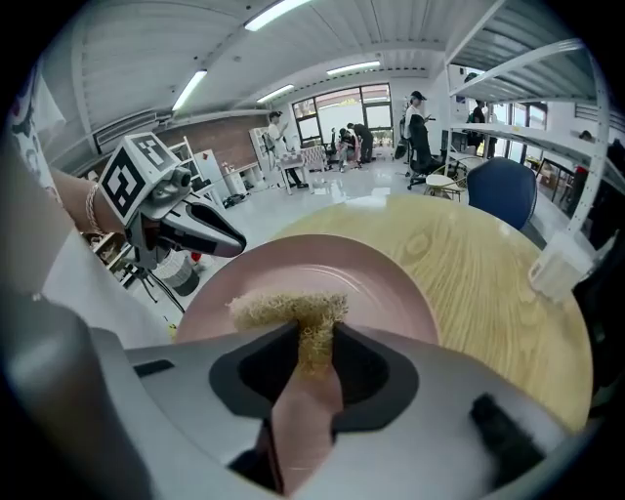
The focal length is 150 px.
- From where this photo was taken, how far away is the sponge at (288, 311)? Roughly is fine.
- 109 millimetres
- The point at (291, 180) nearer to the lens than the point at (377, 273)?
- nope
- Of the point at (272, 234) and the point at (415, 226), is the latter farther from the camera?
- nope
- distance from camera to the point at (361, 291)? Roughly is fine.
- 160 millimetres
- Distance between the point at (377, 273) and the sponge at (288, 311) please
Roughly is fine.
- 107 millimetres
